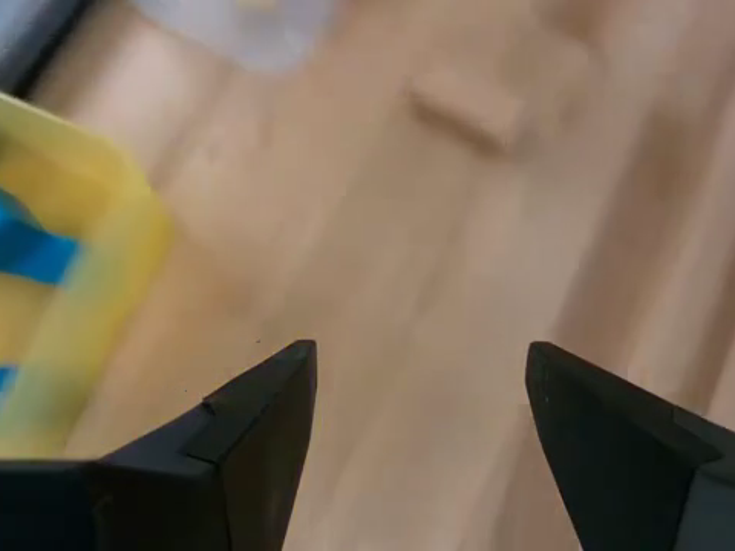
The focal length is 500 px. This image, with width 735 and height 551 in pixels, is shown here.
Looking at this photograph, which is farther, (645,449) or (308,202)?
(308,202)

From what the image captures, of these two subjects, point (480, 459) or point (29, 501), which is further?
point (480, 459)

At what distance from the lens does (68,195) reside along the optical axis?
27.5 cm

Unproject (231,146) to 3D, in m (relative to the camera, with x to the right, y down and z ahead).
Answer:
(-0.075, -0.072, 0.280)

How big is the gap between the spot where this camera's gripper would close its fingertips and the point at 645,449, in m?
0.05

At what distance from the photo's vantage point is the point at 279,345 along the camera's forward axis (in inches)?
10.06

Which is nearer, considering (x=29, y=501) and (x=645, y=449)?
(x=29, y=501)

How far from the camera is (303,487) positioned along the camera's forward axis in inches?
9.47

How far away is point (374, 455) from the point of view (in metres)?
0.24

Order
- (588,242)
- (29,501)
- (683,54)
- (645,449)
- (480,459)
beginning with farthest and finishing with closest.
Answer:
(683,54)
(588,242)
(480,459)
(645,449)
(29,501)

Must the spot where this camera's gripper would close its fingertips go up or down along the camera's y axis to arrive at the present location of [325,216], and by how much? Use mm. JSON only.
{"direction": "up", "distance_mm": 52}

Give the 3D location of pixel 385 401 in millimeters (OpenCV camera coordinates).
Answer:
(9, 63, 248)

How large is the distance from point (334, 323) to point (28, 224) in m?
0.15

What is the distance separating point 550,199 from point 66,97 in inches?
11.03

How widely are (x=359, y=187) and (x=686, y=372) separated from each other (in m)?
0.20

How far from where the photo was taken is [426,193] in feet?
0.89

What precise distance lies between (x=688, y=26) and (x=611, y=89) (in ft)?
0.21

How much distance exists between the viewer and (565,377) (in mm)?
88

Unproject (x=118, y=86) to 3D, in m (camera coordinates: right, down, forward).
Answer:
(-0.143, -0.109, 0.290)

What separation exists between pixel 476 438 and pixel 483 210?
0.12 metres

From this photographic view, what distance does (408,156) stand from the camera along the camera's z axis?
0.902 feet

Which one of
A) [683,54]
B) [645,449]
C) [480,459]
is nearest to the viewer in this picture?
[645,449]

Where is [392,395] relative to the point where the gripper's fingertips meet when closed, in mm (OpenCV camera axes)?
(-1, 40, 140)

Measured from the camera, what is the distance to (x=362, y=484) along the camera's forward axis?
240 mm

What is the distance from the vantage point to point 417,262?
0.26 meters

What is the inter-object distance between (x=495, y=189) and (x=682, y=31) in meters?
0.15

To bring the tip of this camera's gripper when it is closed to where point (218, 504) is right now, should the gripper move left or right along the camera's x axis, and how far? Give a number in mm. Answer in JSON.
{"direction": "left", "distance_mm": 31}
